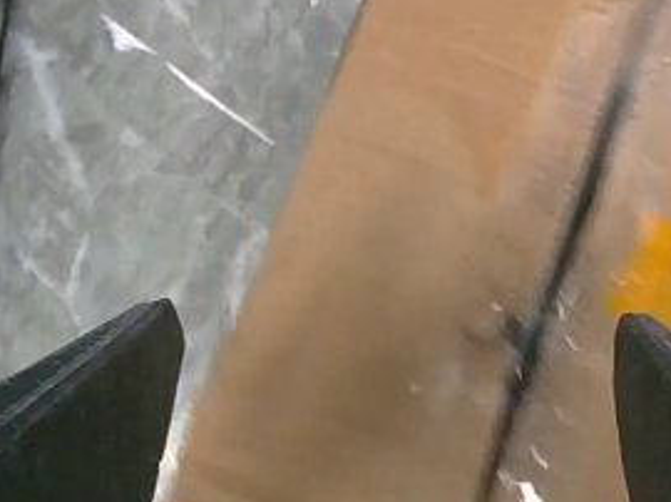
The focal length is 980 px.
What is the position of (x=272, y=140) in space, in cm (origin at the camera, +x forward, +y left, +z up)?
(45.6, 2.8, 5.2)

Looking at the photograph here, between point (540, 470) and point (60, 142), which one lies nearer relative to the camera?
point (540, 470)

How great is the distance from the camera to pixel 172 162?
45.2 cm

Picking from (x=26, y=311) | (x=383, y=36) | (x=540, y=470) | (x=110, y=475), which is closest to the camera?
(x=110, y=475)

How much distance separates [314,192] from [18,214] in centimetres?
21.9

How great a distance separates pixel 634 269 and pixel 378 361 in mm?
77

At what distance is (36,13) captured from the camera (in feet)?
1.51

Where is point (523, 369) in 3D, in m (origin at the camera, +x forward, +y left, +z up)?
(0.262, -0.051, -0.032)

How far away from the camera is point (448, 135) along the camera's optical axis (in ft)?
0.90

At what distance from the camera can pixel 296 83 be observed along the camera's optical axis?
46.2cm

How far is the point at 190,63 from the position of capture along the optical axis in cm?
46.1

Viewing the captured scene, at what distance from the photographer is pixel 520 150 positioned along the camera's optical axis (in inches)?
10.76

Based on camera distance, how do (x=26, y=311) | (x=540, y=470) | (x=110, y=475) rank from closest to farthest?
(x=110, y=475), (x=540, y=470), (x=26, y=311)

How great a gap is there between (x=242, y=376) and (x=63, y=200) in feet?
0.72

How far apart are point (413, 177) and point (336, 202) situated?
23 mm

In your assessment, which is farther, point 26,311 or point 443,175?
point 26,311

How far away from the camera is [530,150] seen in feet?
0.90

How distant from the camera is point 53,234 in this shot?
443 millimetres

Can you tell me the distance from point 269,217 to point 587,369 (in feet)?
0.71

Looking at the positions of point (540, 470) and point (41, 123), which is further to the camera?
point (41, 123)

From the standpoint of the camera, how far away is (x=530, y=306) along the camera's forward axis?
26.6 centimetres

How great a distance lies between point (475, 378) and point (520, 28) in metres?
0.10

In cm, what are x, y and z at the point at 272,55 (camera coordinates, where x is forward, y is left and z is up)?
(46.4, 2.9, 9.3)
